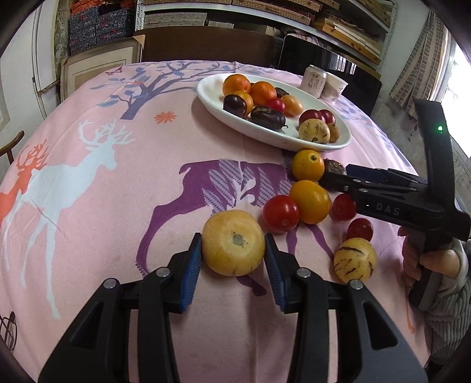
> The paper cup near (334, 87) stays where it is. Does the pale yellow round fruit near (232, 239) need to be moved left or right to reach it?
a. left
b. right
b. right
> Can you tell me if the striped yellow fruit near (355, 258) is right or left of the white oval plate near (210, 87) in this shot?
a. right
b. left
a. right
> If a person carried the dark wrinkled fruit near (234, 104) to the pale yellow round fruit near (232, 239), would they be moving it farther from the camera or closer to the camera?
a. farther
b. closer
b. closer
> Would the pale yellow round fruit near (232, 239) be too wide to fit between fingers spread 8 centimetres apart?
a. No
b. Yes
a. No
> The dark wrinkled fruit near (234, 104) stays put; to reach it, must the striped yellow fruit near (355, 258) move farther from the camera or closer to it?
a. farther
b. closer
a. farther
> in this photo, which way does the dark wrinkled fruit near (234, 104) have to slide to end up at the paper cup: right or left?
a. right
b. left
a. right
